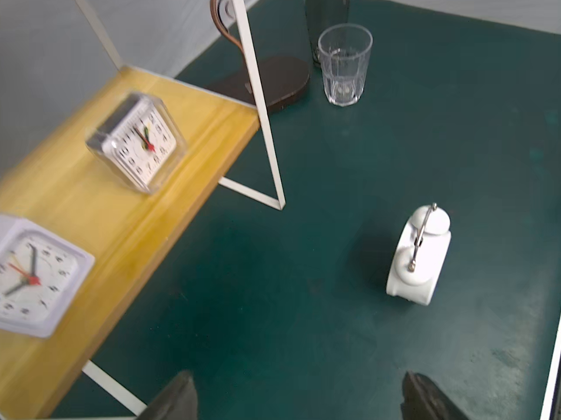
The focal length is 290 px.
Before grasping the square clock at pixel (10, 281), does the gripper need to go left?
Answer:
Yes.
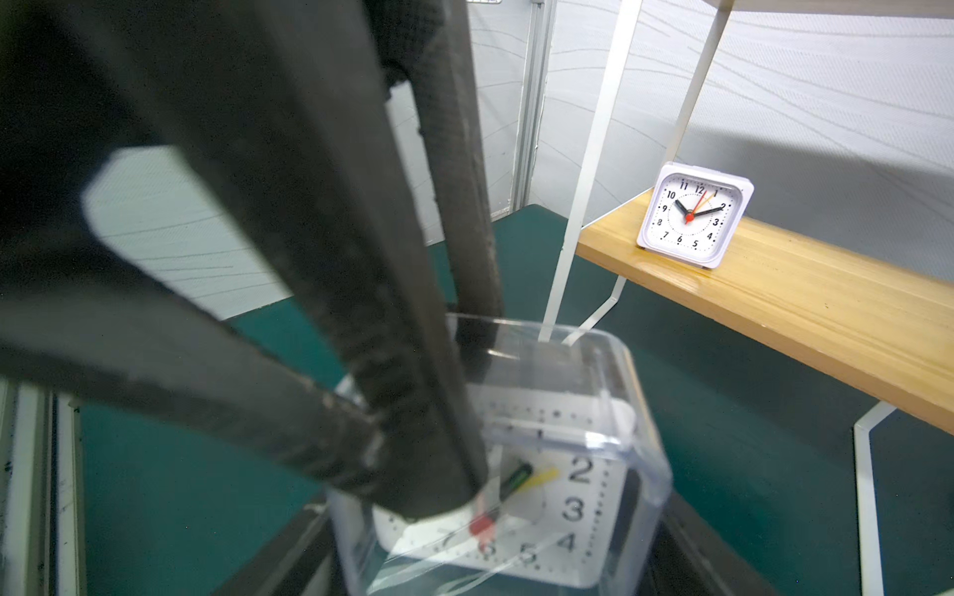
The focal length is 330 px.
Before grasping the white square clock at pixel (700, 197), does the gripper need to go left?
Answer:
No.
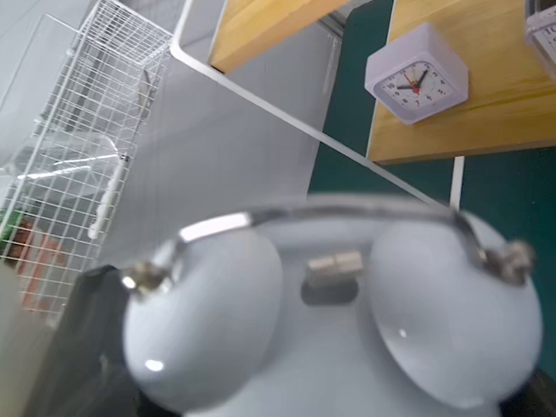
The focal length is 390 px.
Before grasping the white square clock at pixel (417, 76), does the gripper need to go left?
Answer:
No.
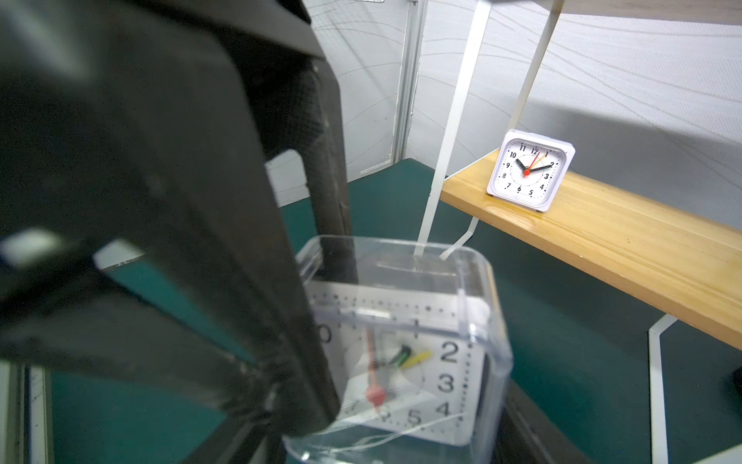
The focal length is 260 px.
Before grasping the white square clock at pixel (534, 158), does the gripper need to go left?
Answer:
No.
